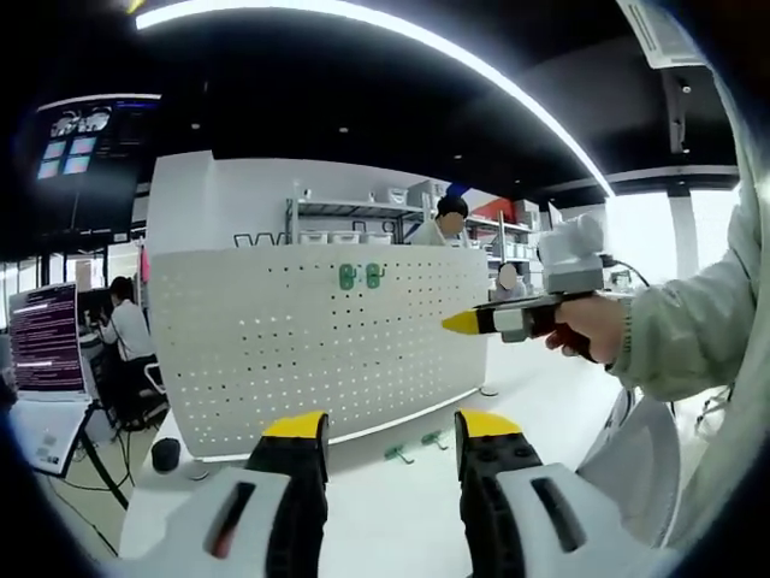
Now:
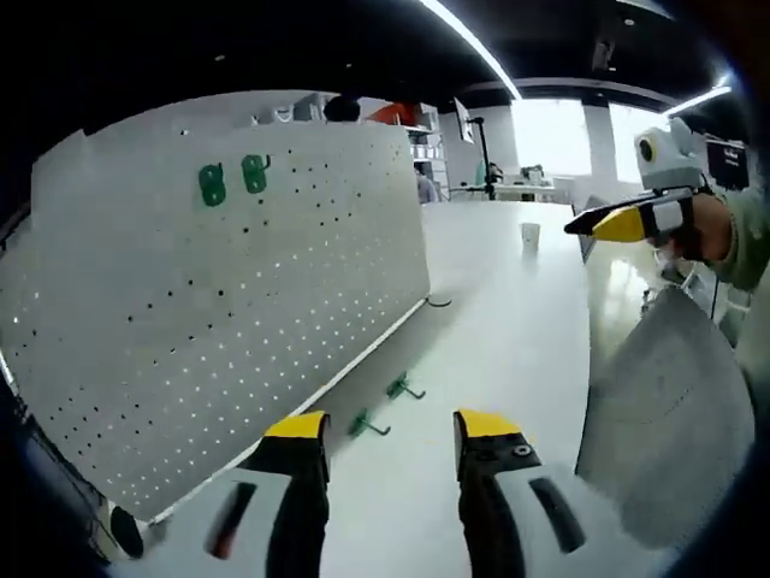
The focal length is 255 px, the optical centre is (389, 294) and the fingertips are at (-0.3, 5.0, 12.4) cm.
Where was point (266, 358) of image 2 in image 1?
[337, 394]
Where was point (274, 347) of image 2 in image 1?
[345, 389]
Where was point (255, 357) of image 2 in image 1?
[330, 390]
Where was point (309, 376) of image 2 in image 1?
[362, 417]
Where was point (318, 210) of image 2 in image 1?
[409, 307]
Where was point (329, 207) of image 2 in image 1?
[417, 307]
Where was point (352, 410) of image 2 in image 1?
[391, 446]
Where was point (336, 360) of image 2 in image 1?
[389, 412]
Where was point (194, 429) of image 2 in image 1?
[267, 416]
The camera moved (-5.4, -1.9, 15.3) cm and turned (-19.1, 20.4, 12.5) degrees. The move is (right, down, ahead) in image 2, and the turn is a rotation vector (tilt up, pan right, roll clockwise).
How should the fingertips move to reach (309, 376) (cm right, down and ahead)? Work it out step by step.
In image 1: (362, 417)
Lens distortion: too large to triangulate
Depth ≈ 33.3 cm
Right of the camera ≈ -11.1 cm
Down from the camera ≈ 11.5 cm
From the fingertips = (right, down, depth) - fingertips = (-11.1, 11.5, 33.3) - (-0.3, 5.0, 12.4) = (-10.8, 6.5, 20.9) cm
Would the fingertips close on that exact spot? no
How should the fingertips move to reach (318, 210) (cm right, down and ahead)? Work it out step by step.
In image 1: (409, 307)
Lens distortion: too large to triangulate
Depth ≈ 30.4 cm
Right of the camera ≈ -9.0 cm
Down from the camera ≈ -10.7 cm
From the fingertips = (right, down, depth) - fingertips = (-9.0, -10.7, 30.4) - (-0.3, 5.0, 12.4) = (-8.7, -15.7, 18.0) cm
Would the fingertips close on that exact spot? no
